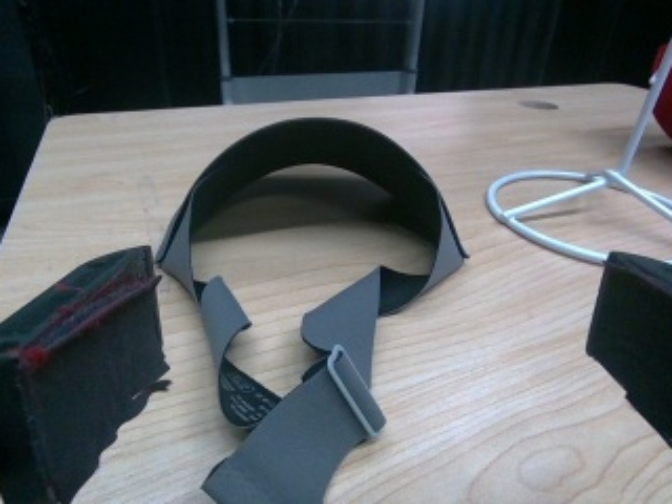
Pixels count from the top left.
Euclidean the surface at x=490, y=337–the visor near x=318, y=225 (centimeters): 12.4
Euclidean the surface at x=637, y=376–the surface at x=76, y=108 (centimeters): 204.3
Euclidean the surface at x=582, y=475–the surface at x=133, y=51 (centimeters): 172.5
